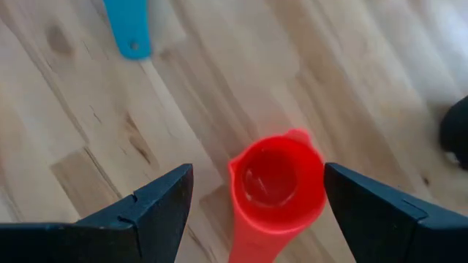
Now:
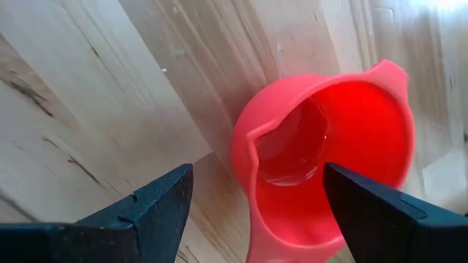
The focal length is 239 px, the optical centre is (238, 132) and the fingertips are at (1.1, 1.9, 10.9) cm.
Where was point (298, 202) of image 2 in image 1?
[276, 216]
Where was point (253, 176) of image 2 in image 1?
[232, 187]
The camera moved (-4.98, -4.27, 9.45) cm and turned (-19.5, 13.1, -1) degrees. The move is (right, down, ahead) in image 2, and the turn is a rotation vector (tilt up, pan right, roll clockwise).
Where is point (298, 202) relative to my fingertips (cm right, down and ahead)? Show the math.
In image 1: (276, 216)
Lens distortion: small
Corrected for the turn = (276, 216) rotated by (19.5, -13.1, 1) degrees = (219, 131)
Disparity in x = 219 - 298 = -79 px
Pixels from centre = 219 - 238 = -19 px
Depth = (focal length * move right - pixels from centre * move ahead) / disparity = (239 * (-4.98) - (-19) * 9.45) / (-79) = (-1190.22 - (-179.55)) / (-79) = -1010.67 / (-79) = 12.8 cm
Right of the camera = (x - centre x) * depth / focal length = (298 - 238) * 12.8 / 239 = 3.2 cm
Down from the camera = (y - centre y) * depth / focal length = (202 - 132) * 12.8 / 239 = 3.7 cm
From the fingertips = (right, down, depth) - fingertips = (3.2, 3.7, 12.8) - (1.1, 1.9, 10.9) = (2.1, 1.8, 1.9) cm
Would the fingertips close on that exact spot? no
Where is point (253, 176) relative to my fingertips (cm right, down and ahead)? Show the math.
In image 1: (232, 187)
Lens distortion: small
Corrected for the turn = (232, 187) rotated by (19.5, -13.1, 1) degrees = (176, 104)
Disparity in x = 176 - 253 = -77 px
Pixels from centre = 176 - 238 = -62 px
Depth = (focal length * move right - pixels from centre * move ahead) / disparity = (239 * (-4.98) - (-62) * 9.45) / (-77) = (-1190.22 - (-585.9)) / (-77) = -604.32 / (-77) = 7.8 cm
Right of the camera = (x - centre x) * depth / focal length = (253 - 238) * 7.8 / 239 = 0.5 cm
Down from the camera = (y - centre y) * depth / focal length = (176 - 132) * 7.8 / 239 = 1.4 cm
From the fingertips = (right, down, depth) - fingertips = (0.5, 1.4, 7.8) - (1.1, 1.9, 10.9) = (-0.6, -0.5, -3.1) cm
Would the fingertips close on that exact spot? maybe
